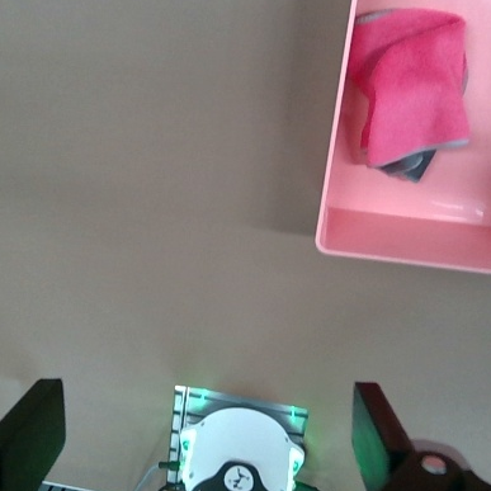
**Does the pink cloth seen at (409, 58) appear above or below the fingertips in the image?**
above

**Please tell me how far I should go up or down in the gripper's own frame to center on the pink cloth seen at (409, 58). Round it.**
up 17 centimeters

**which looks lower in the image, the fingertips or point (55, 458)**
point (55, 458)

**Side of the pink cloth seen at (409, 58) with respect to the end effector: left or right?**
right

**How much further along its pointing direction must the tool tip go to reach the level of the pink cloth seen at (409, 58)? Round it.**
32 centimeters

